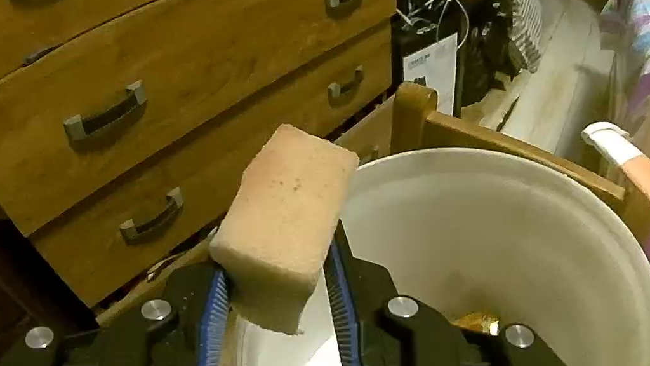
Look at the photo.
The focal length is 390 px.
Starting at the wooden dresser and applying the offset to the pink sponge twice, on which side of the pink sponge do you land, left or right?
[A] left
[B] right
B

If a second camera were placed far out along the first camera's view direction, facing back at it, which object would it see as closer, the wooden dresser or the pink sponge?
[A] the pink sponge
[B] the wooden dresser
B

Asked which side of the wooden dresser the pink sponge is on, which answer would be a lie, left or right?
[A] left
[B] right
A

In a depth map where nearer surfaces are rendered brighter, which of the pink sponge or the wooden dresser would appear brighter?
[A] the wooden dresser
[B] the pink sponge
B

